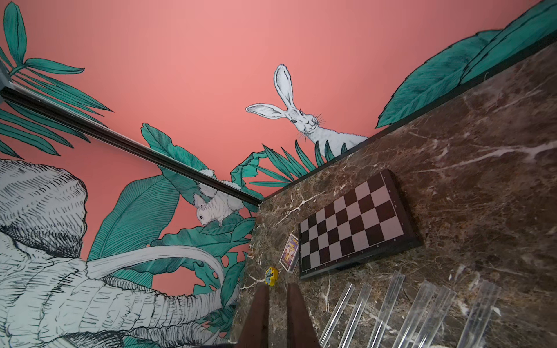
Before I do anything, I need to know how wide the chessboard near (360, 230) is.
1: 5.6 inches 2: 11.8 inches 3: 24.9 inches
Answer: 1
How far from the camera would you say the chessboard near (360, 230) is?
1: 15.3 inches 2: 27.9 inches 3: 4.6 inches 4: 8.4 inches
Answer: 1
